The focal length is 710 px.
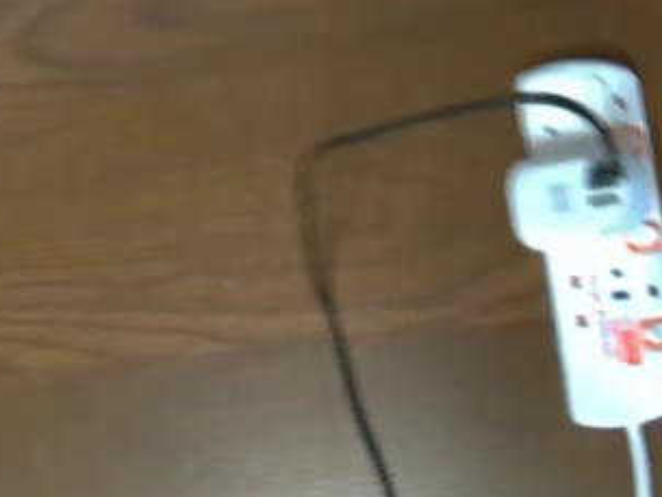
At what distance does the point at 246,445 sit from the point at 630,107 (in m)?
0.315

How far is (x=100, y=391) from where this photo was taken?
49.1cm

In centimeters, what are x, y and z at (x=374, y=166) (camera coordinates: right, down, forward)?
(2.8, -5.3, 46.2)

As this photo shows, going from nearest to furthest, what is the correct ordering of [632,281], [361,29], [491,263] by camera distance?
[632,281]
[491,263]
[361,29]

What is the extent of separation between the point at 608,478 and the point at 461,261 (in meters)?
0.153

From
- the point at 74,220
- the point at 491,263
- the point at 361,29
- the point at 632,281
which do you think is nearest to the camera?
the point at 632,281

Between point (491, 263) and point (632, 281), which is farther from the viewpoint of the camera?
point (491, 263)

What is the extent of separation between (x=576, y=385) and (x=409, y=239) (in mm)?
132

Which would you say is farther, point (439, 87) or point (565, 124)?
point (439, 87)

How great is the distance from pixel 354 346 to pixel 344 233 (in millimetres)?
73

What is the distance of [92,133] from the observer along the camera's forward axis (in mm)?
512

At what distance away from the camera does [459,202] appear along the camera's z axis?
0.448 meters

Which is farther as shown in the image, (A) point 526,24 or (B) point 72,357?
(B) point 72,357

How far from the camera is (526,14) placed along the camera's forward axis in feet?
1.477

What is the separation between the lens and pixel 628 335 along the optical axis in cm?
39.3

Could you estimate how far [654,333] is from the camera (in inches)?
15.40

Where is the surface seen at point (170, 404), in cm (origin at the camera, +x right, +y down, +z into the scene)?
(-11.0, 10.7, 47.8)

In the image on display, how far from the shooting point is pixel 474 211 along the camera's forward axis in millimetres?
445

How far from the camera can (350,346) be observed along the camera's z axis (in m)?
0.454

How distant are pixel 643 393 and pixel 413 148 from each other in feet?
0.651

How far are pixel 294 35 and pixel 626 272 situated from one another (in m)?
0.262

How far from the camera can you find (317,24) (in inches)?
18.93

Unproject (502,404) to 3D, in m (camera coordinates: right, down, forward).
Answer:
(0.104, 0.095, 0.429)
